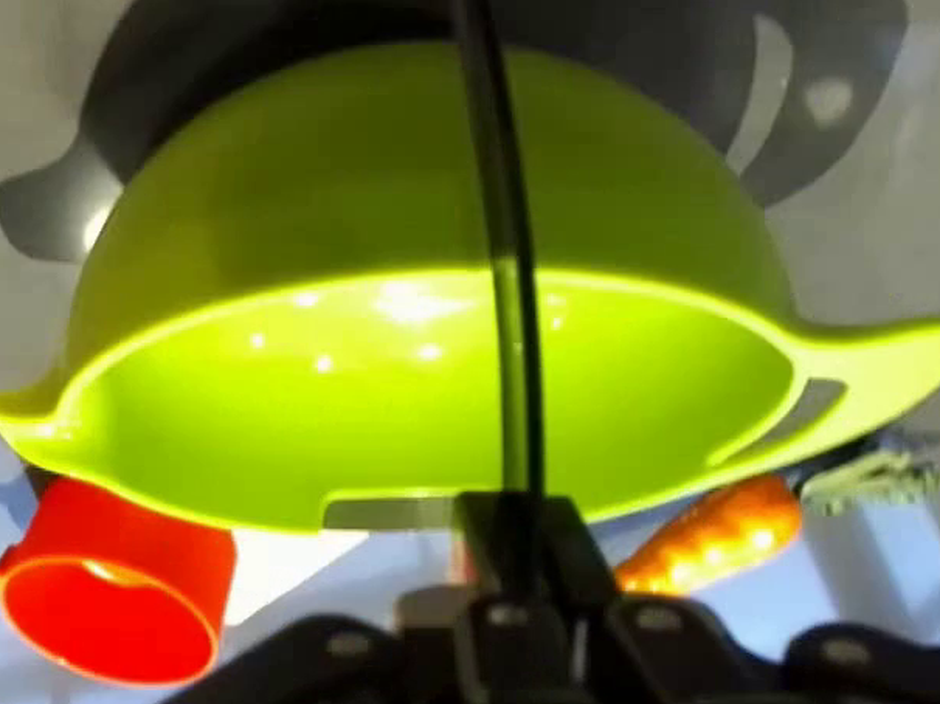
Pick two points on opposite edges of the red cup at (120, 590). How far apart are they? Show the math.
True span ≈ 8.5 cm
Edges: (7, 552), (220, 625)
Apparent span = √((220 − 7)² + (625 − 552)²) = 225 px
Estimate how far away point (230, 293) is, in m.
0.205
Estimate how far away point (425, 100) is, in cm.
21.6
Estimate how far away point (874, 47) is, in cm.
32.7
